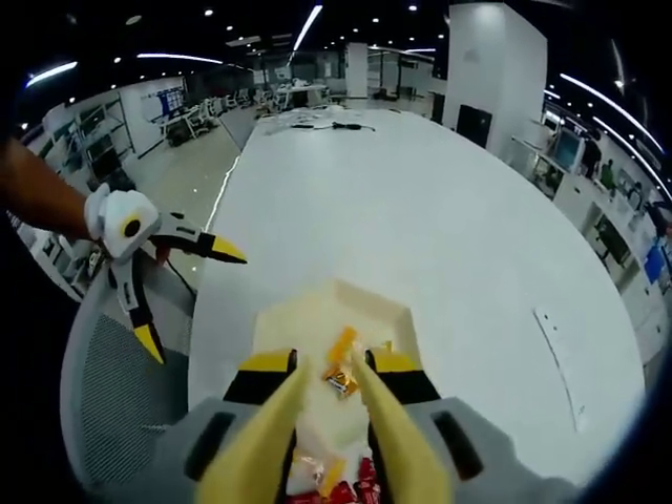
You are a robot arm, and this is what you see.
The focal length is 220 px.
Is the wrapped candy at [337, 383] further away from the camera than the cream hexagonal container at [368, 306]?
No

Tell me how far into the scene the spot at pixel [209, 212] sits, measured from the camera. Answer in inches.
78.5 in

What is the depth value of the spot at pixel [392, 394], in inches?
2.6 in

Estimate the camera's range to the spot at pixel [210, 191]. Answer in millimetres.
2283 mm

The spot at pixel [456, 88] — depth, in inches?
79.1 in

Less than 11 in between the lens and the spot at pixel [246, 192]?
No

